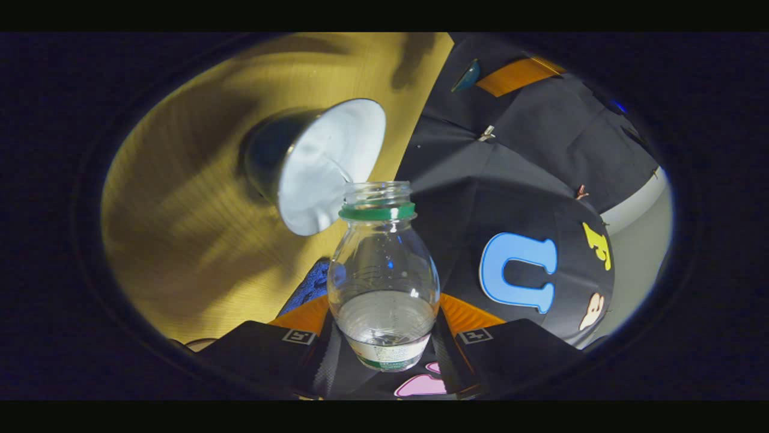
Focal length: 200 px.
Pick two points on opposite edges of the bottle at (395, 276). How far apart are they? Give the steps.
Actual span ≈ 5.8 cm
Edges: (328, 279), (437, 275)
Apparent span = √((437 - 328)² + (279 - 275)²) = 109 px
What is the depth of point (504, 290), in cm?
41.4
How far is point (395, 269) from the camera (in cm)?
9.0
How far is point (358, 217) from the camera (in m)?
0.087
